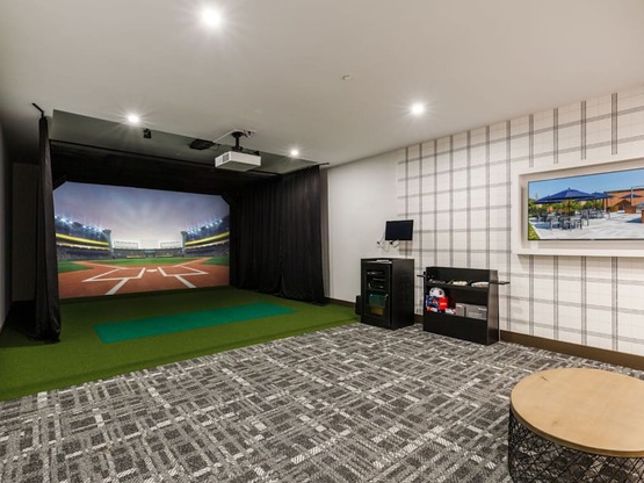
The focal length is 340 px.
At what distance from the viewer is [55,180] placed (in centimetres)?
652

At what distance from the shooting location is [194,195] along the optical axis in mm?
8643

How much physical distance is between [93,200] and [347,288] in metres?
5.69

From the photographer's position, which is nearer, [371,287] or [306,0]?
[306,0]

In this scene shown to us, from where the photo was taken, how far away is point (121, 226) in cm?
758

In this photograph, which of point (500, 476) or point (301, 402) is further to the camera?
point (301, 402)

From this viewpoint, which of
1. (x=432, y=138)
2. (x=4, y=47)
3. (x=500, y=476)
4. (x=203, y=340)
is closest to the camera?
(x=500, y=476)

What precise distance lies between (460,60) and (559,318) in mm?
2955

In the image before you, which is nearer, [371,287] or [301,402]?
[301,402]

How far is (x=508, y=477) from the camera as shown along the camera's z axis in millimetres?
1813

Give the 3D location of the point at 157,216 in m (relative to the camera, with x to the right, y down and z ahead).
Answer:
(-3.87, -0.59, 8.01)

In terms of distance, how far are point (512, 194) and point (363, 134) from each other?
2.02 m

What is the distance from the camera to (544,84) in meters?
3.22

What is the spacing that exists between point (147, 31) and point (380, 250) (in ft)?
14.4

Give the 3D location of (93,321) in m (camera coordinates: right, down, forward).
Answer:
(-3.59, 1.25, 5.36)

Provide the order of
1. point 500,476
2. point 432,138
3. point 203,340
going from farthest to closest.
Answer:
point 432,138 → point 203,340 → point 500,476

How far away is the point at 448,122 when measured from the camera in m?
4.25

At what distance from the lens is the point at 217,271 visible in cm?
907

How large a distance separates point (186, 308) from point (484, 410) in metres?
5.31

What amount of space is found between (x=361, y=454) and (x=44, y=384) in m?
2.77

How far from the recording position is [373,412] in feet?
8.06

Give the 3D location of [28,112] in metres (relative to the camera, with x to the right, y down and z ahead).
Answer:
(-3.34, -1.47, 3.87)

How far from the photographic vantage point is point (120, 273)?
25.0ft
